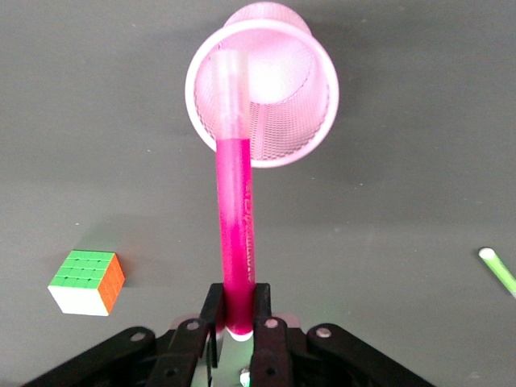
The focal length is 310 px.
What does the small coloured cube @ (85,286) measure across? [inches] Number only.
3.4

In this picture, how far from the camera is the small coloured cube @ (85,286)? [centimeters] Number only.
37.9

